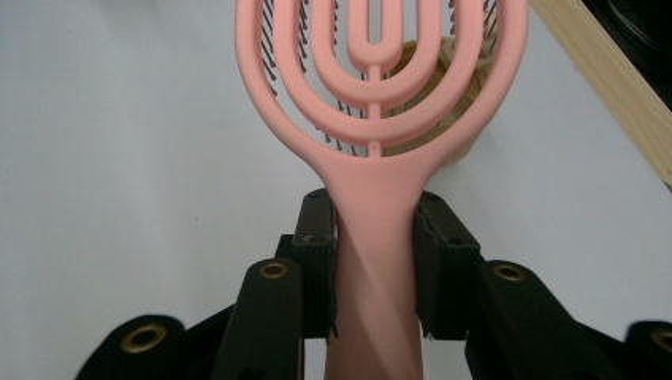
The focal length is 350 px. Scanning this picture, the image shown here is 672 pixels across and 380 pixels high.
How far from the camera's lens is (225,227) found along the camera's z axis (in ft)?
0.789

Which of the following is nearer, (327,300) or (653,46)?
(327,300)

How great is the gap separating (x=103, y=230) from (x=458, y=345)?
253 mm

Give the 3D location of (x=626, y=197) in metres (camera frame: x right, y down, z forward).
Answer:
(0.245, 0.006, 0.287)

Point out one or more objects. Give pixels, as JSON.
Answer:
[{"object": "pot", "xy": [450, 119]}]

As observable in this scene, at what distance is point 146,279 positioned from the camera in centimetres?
22.4

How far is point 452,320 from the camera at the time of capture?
7.1 centimetres

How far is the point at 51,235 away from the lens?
22.5cm

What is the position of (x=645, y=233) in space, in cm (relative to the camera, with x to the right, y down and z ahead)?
(25.3, 3.6, 27.9)

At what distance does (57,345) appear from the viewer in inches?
8.12

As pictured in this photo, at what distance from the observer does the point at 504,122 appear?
0.297 metres

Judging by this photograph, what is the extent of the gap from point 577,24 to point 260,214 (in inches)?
15.34

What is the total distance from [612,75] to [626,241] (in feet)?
0.603

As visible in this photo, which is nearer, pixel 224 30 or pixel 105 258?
pixel 105 258

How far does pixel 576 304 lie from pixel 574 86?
0.200 meters

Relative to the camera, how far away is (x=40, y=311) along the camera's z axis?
211 millimetres

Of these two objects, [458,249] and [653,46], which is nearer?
[458,249]

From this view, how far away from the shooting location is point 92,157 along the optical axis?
24.5 centimetres
